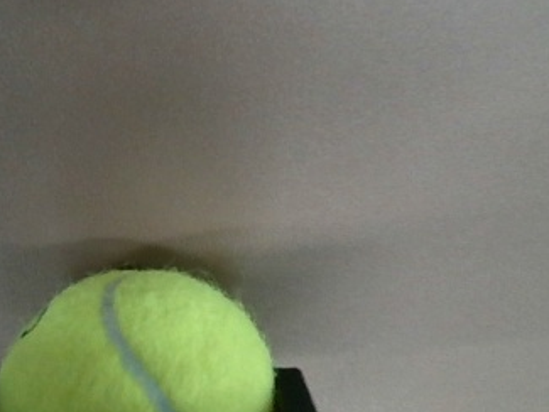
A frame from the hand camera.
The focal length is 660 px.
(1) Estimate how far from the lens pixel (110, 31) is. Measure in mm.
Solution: 131 millimeters
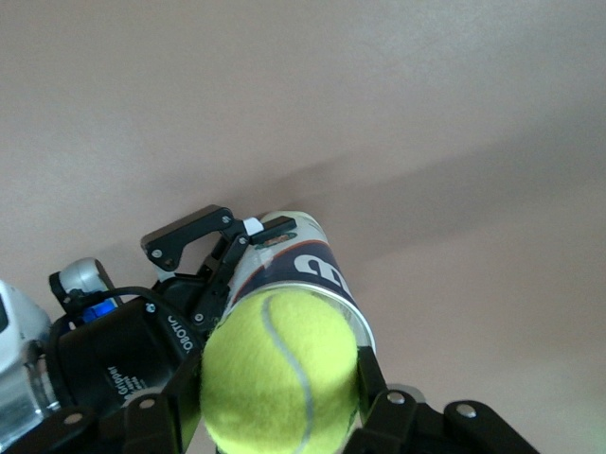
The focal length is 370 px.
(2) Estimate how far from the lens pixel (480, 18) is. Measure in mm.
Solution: 317 millimeters
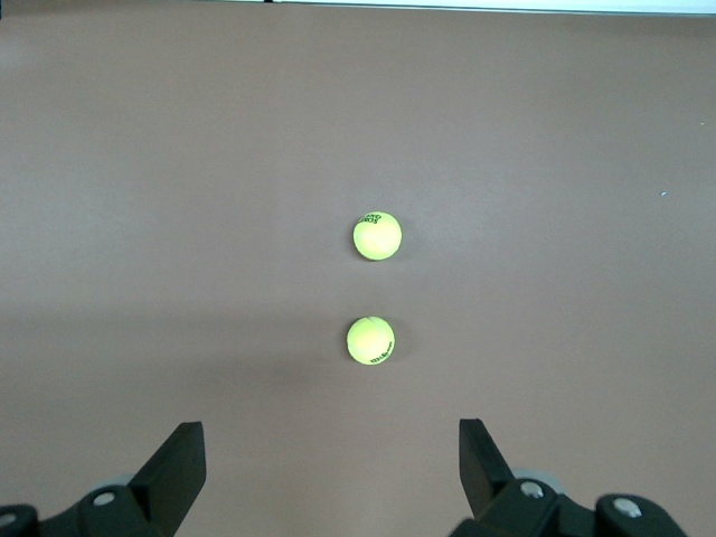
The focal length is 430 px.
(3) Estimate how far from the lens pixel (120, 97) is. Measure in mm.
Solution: 631 millimeters
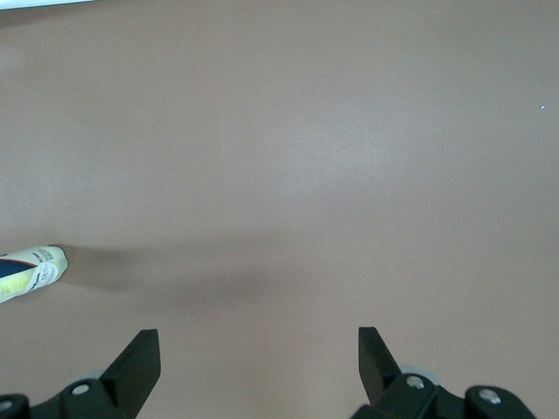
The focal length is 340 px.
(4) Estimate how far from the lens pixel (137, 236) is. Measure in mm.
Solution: 642 millimeters
